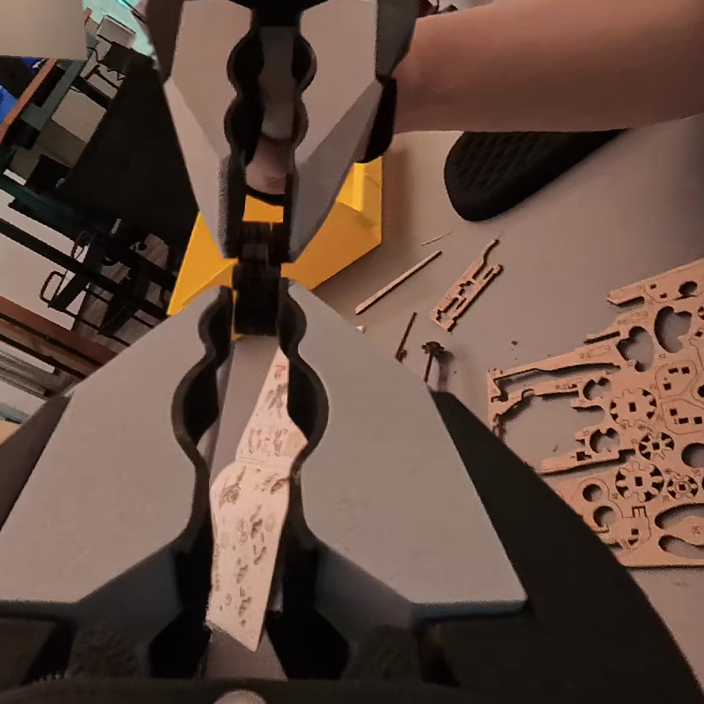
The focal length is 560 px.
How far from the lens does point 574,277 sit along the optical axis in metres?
0.412

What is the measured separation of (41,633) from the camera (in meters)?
0.057

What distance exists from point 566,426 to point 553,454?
19 mm

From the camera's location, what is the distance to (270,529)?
0.484 meters

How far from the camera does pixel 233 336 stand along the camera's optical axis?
2.463 ft

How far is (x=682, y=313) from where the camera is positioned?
34.9 centimetres

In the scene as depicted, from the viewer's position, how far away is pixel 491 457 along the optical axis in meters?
0.088

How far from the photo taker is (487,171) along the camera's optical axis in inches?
19.94

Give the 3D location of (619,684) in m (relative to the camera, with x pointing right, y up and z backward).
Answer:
(0.026, -0.034, -0.063)

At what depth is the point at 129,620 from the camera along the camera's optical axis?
6.6cm

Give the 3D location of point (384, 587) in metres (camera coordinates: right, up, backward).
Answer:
(0.003, -0.028, -0.068)

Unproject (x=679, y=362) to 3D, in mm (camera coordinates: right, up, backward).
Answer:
(171, -5, -333)

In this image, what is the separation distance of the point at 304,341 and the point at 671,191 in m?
0.365

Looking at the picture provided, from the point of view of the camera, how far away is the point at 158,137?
1.254m

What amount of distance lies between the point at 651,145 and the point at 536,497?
415mm
